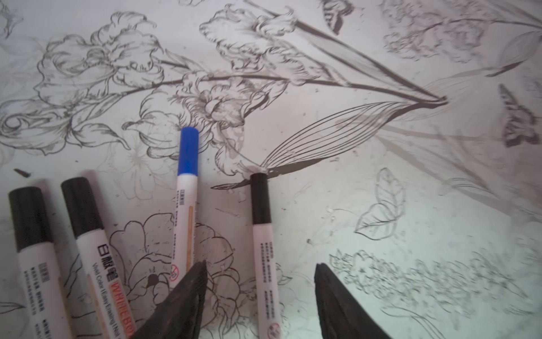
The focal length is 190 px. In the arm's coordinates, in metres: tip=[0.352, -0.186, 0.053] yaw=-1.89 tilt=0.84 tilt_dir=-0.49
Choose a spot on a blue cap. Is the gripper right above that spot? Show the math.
Blue cap: pixel (189, 132)
Where the gripper would land: (247, 266)
Offset right in the image ≈ -0.046 m
Offset up in the image ≈ 0.086 m
Image right, in the arm's axes = (cos(yaw), sin(yaw)) = (cos(-1.89), sin(-1.89)) = (-0.314, -0.949)
Image up, in the arm's axes = (-sin(yaw), cos(yaw)) = (0.949, -0.314)
Move = offset right * image right + offset up * image up = -0.046 * (-0.314, -0.949) + 0.086 * (0.949, -0.314) = (0.096, 0.017) m
Target = tip + move = (0.352, -0.186) + (0.096, 0.017) = (0.448, -0.169) m
Length of the move = sqrt(0.096^2 + 0.017^2) = 0.097 m
Lined up (within 0.02 m)? 0.097 >= 0.02, so no
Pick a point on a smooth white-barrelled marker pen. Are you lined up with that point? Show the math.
Smooth white-barrelled marker pen: pixel (270, 317)
Where the gripper would land: (247, 266)
Offset right in the image ≈ 0.013 m
Offset up in the image ≈ -0.026 m
Image right, in the arm's axes = (cos(yaw), sin(yaw)) = (cos(-1.89), sin(-1.89)) = (-0.314, -0.949)
Image up, in the arm's axes = (-sin(yaw), cos(yaw)) = (0.949, -0.314)
Move = offset right * image right + offset up * image up = 0.013 * (-0.314, -0.949) + (-0.026) * (0.949, -0.314) = (-0.029, -0.004) m
Target = tip + move = (0.352, -0.186) + (-0.029, -0.004) = (0.323, -0.190) m
Length of the move = sqrt((-0.029)^2 + (-0.004)^2) = 0.029 m
Lined up (within 0.02 m)? 0.029 >= 0.02, so no
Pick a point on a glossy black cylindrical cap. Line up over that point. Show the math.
Glossy black cylindrical cap: pixel (85, 219)
Where the gripper would land: (247, 266)
Offset right in the image ≈ -0.100 m
Offset up in the image ≈ 0.028 m
Image right, in the arm's axes = (cos(yaw), sin(yaw)) = (cos(-1.89), sin(-1.89)) = (-0.314, -0.949)
Image up, in the arm's axes = (-sin(yaw), cos(yaw)) = (0.949, -0.314)
Move = offset right * image right + offset up * image up = -0.100 * (-0.314, -0.949) + 0.028 * (0.949, -0.314) = (0.058, 0.086) m
Target = tip + move = (0.352, -0.186) + (0.058, 0.086) = (0.410, -0.100) m
Length of the move = sqrt(0.058^2 + 0.086^2) = 0.104 m
Lined up to begin with (within 0.02 m)? 0.104 >= 0.02, so no
